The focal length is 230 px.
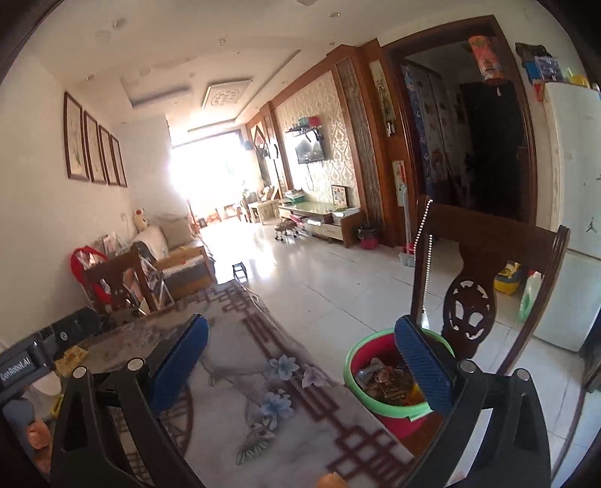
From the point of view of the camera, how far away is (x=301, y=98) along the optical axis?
2.897 meters

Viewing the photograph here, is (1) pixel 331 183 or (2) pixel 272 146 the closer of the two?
(1) pixel 331 183

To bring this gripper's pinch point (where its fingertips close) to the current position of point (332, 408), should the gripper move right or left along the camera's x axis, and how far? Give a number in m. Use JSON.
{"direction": "right", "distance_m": 0.048}

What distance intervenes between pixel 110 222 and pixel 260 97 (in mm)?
3096

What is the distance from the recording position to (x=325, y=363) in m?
1.242

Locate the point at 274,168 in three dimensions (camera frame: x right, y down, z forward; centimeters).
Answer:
(-53.4, -173.0, 447.6)

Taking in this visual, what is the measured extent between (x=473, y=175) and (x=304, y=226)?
2816mm

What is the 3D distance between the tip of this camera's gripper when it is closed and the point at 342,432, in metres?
0.255

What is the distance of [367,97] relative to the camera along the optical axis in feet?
6.164

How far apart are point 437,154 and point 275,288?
2.301 m

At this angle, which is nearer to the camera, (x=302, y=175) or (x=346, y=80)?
(x=346, y=80)

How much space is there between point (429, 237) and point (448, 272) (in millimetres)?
1523

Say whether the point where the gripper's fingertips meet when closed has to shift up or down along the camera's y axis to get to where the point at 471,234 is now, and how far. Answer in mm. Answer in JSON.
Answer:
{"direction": "up", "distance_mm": 79}

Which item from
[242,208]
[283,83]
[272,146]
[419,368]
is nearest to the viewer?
[419,368]

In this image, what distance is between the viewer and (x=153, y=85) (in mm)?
1688

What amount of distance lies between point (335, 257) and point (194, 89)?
9.438 ft

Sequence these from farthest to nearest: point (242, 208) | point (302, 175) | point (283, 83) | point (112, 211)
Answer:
point (242, 208)
point (302, 175)
point (283, 83)
point (112, 211)

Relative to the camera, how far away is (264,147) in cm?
452.0

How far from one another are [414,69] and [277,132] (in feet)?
8.925

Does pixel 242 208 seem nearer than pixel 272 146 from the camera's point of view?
No

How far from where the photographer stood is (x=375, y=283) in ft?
6.239

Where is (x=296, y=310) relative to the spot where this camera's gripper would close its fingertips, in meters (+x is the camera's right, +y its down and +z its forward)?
(-0.039, 0.424, 1.688)

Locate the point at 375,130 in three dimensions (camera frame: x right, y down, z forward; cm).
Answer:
(75.3, -123.1, 200.5)

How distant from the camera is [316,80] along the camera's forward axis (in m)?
2.448

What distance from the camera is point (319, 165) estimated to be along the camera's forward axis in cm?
324.2

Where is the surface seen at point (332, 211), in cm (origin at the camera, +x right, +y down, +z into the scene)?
(40.8, -52.7, 290.2)

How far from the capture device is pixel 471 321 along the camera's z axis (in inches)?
18.31
